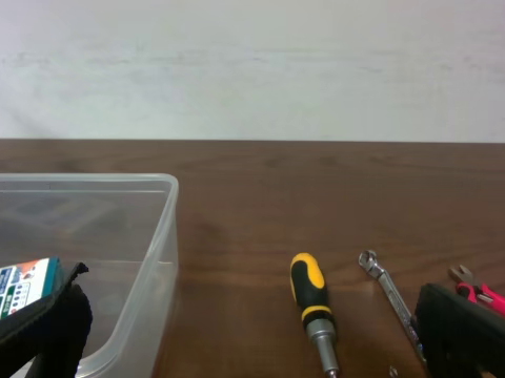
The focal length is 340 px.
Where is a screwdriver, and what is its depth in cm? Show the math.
Location: (307, 279)
Edges: (302, 318), (331, 312)
Apparent size = √((331 - 302)² + (318 - 312)²) = 30 px
Physical size ≈ 2.3 cm
Depth = focal length · physical size / apparent size = 340 · 2.3 / 30 = 26.1 cm
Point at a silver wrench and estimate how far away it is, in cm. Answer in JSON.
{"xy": [368, 261], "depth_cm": 33.9}
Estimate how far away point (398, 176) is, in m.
0.496
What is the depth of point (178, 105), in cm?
59.4
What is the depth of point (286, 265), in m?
0.345
